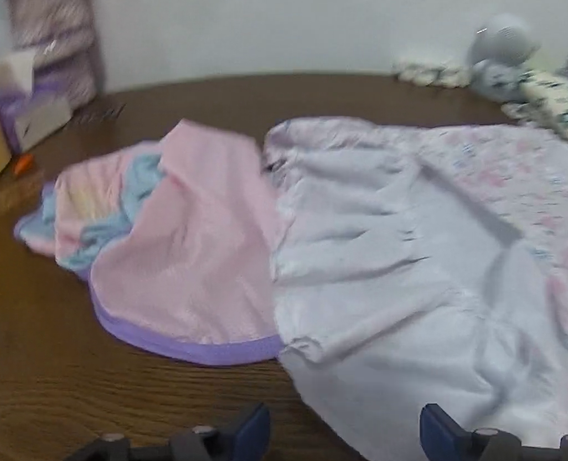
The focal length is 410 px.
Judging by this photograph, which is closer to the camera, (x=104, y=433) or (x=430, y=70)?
(x=104, y=433)

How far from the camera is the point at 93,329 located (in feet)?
0.755

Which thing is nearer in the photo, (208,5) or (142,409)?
(142,409)

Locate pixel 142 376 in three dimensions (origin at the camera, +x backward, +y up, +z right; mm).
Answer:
(-201, -73, -77)

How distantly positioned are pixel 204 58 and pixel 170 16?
0.095 metres

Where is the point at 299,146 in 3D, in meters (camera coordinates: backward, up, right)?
(-0.326, 0.067, 0.011)

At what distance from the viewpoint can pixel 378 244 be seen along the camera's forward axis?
0.247 m

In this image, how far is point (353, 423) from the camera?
16.4cm

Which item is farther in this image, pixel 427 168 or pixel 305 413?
pixel 427 168

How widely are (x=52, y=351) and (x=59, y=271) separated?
0.076 m

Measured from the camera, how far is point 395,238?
254mm

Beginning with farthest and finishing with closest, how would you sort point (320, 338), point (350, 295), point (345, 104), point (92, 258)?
point (345, 104), point (92, 258), point (350, 295), point (320, 338)

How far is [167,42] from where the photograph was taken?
2.007 ft

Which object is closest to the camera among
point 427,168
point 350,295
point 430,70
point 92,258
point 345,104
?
point 350,295

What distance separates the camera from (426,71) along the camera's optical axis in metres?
0.549

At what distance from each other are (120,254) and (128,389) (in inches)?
3.46

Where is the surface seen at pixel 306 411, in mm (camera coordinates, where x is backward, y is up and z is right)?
(-178, -83, 9)

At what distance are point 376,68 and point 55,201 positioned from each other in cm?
49.2

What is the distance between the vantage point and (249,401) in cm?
18.6

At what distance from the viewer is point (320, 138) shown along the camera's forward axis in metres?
0.328

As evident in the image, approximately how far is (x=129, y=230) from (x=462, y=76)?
0.513 m

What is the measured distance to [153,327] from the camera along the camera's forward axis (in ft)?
0.717

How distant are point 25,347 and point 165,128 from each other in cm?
30.7
